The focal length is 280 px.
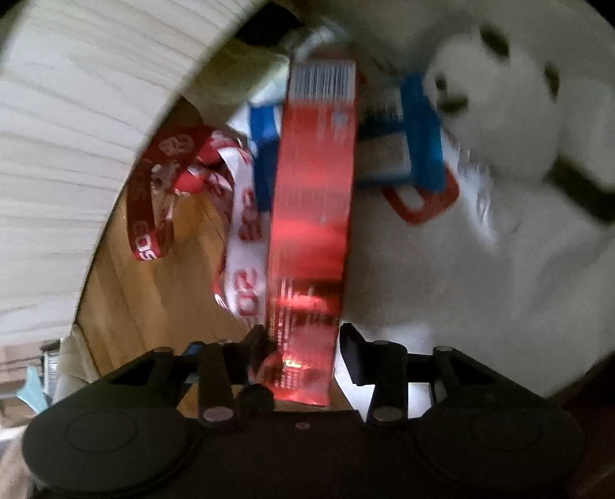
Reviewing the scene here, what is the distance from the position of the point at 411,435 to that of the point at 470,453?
0.014 metres

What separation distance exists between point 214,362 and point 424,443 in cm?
6.4

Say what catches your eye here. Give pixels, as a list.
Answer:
- long red toothpaste box (311,215)
- white plush toy (496,111)

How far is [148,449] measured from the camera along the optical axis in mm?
40

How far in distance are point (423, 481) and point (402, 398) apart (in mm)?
26

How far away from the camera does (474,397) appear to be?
0.054m

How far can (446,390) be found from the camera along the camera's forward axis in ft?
0.198

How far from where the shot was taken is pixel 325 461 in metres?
0.043

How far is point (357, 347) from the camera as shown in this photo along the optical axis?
0.325 feet

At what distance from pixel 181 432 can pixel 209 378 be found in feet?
0.083

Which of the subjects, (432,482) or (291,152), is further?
(291,152)

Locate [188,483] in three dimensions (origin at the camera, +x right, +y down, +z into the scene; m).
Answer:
(-0.021, 0.039, 0.035)

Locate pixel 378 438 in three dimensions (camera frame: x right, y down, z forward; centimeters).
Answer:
(1.5, 3.5, 4.7)

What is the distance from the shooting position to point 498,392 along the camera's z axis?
5.4 cm

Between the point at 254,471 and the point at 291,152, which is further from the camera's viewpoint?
the point at 291,152

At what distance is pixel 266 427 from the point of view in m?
0.052

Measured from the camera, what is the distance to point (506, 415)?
4.7cm
